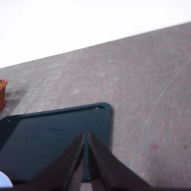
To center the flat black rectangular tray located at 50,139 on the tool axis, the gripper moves 6.2 cm left and 11.8 cm down.
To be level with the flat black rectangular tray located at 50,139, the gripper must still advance 16.6 cm.
